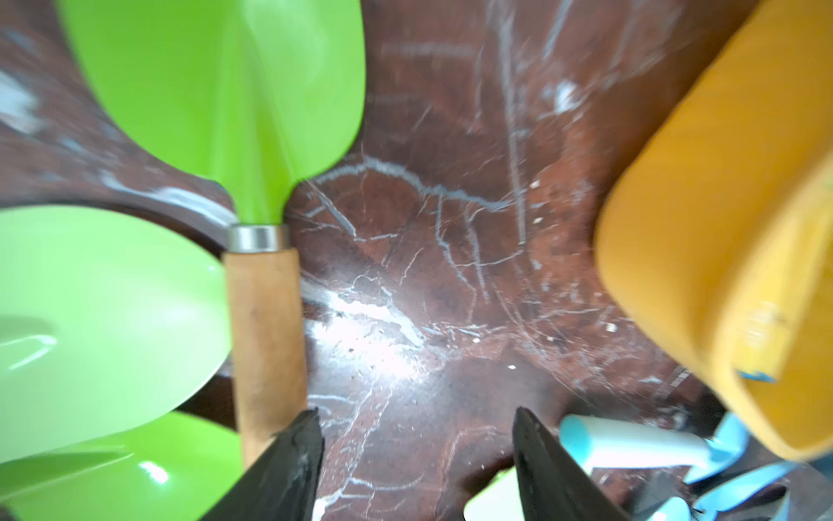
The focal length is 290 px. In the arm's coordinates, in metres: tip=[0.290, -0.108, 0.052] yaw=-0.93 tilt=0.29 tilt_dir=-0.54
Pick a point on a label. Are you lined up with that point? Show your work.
Label: pixel (761, 343)
Where the gripper would land: (389, 341)
Error right in the image ≈ 0.163 m
Error up in the image ≈ -0.001 m
Image right, in the arm's axes = (cos(yaw), sin(yaw)) = (cos(-0.93), sin(-0.93)) = (0.598, -0.802)
Image up, in the arm's axes = (-sin(yaw), cos(yaw)) = (0.802, 0.598)
Move = error right × image right + error up × image up = 0.163 × (0.598, -0.802) + (-0.001) × (0.802, 0.598) = (0.097, -0.131) m
Goal = tip + move = (0.290, -0.108) + (0.097, -0.131) = (0.387, -0.239) m
Distance to move = √(0.097² + (-0.131)²) = 0.163 m
Lined up (within 0.02 m)? 0.163 ≥ 0.02, so no
